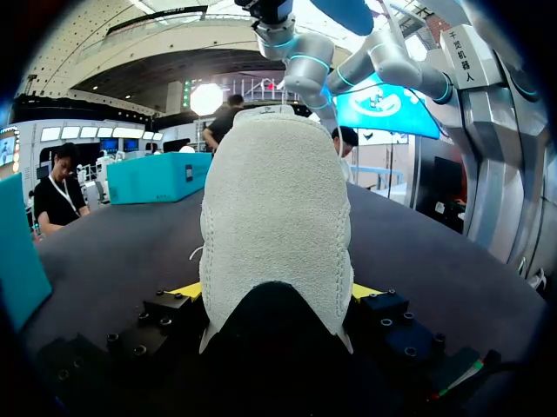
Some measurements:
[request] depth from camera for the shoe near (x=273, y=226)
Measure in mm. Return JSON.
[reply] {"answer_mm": 68}
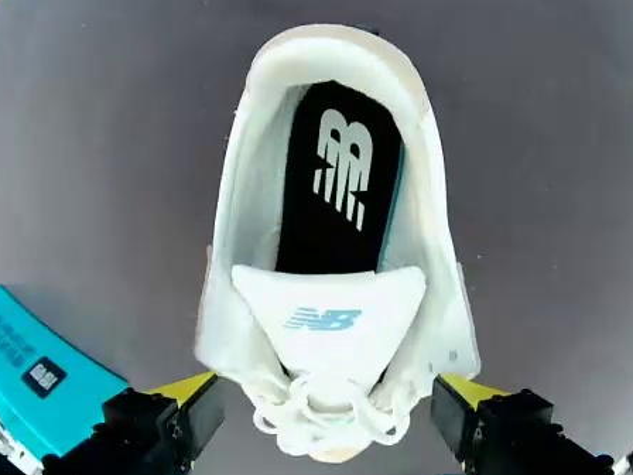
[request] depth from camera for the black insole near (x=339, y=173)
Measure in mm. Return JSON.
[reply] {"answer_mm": 148}
